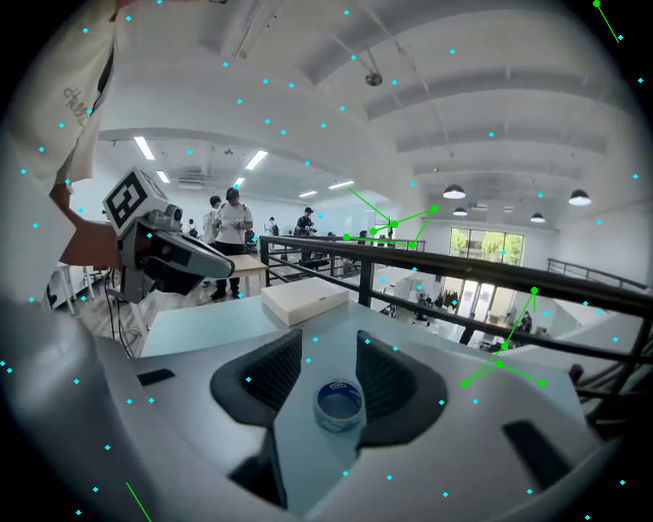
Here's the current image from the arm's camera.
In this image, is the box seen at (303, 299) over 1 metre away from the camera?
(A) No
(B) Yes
A
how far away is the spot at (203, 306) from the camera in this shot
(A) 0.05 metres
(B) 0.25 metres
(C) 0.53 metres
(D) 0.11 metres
C
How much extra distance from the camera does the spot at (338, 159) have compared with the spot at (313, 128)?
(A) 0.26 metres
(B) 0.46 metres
B
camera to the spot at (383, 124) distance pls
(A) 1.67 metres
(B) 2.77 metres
B
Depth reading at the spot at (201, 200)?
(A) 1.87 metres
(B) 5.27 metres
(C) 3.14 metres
B
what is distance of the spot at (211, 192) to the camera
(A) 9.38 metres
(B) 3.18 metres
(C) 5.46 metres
C
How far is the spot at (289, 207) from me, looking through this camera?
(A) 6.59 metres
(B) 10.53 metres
A
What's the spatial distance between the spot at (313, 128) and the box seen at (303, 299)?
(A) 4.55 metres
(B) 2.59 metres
B
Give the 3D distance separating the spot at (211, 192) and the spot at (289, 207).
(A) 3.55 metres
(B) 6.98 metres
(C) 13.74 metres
A
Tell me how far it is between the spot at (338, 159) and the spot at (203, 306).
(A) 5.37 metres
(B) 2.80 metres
B
